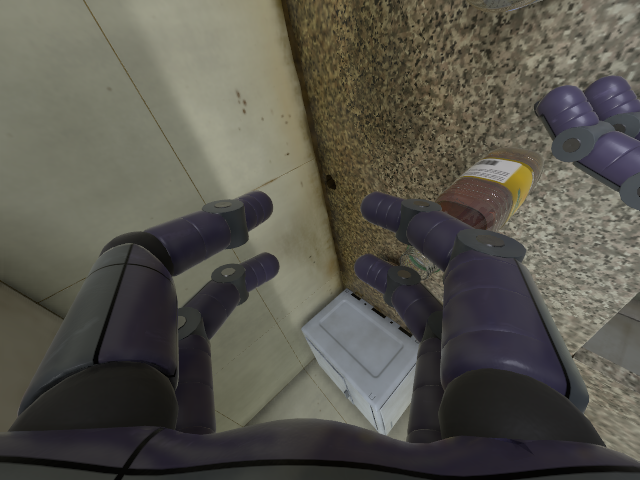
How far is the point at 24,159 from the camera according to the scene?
0.312m

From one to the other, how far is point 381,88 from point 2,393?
618 mm

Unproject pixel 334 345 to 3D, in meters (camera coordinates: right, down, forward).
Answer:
(0.048, 0.347, 0.770)

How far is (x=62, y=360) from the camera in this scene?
0.041 m

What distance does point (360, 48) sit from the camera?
369 mm

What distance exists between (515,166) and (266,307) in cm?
66.4

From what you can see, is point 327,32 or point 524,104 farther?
point 327,32

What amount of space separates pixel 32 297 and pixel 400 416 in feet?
3.242

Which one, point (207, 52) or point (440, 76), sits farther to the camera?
point (207, 52)

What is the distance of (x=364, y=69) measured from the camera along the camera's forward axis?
1.257 feet

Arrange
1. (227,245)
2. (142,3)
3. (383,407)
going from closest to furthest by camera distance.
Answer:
(227,245) → (142,3) → (383,407)

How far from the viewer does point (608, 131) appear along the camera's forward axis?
0.129m

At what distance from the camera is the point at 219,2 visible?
14.73 inches

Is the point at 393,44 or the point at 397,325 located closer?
the point at 393,44

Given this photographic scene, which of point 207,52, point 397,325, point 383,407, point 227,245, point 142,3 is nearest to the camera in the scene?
point 227,245

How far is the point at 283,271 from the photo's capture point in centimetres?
70.4

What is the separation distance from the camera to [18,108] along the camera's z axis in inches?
11.54

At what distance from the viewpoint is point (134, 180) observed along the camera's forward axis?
0.394m

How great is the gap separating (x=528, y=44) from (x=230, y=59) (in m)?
0.427

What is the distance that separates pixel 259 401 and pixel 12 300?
0.802 m

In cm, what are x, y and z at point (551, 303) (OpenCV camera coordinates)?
(35.6, 9.8, 35.9)

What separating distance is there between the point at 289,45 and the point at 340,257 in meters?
0.599

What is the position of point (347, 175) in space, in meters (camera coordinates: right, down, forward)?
(0.066, -0.155, 0.562)
